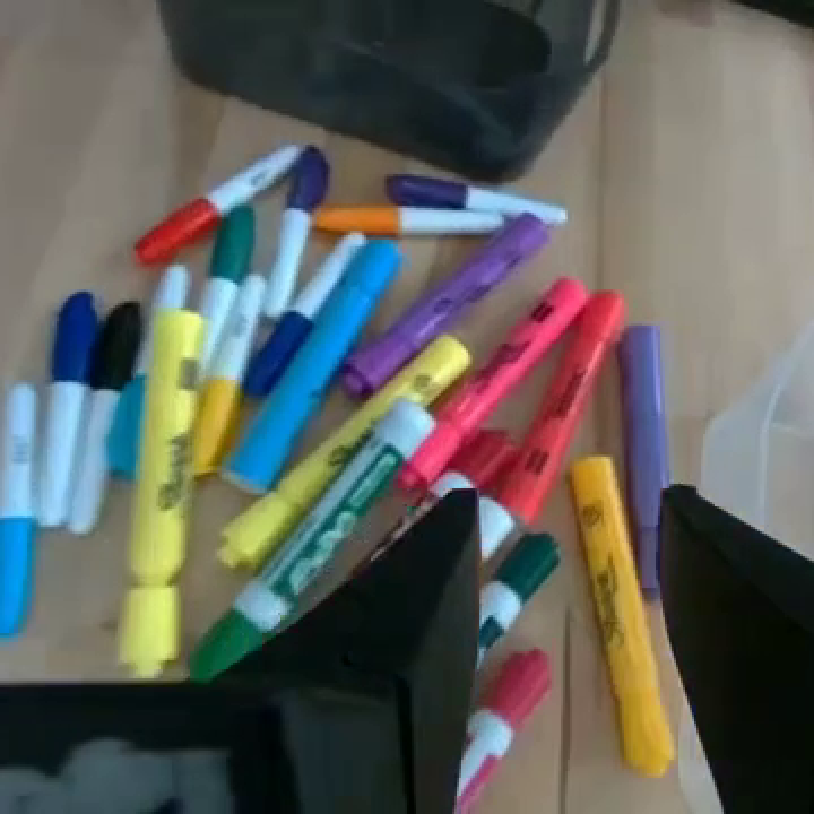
Work out how far left or right the teal marker located at (267, 600) is from the claw. Measure in millimetres. Tell me briefly.
Close to 92 millimeters to the left.
Does the yellow marker located at (256, 530) appear on the right-hand side relative to the gripper? (Y/N)
N
Along the direction of approach, how far does the purple marker located at (518, 240) lie ahead of the tips in millimetres? Answer in a sentence.
That'd be 248 millimeters.
L/R offset to the purple marker located at (518, 240) from the tips in millimetres? Answer in a sentence.
That's 8 millimeters to the left.
I need to center on the yellow highlighter located at (170, 396). Shift left or right? Tell me briefly.
Looks like left.
